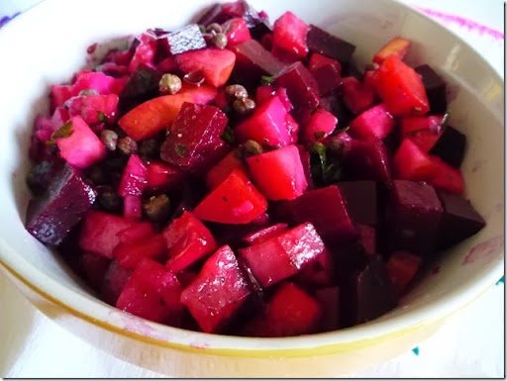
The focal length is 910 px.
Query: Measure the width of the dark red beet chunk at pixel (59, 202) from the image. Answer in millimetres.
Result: 14 millimetres
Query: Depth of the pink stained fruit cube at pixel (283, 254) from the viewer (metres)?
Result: 0.275 metres
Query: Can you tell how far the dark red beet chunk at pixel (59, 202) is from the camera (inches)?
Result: 11.4 inches
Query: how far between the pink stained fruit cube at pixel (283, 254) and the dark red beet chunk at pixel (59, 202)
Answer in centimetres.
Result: 7.4 centimetres
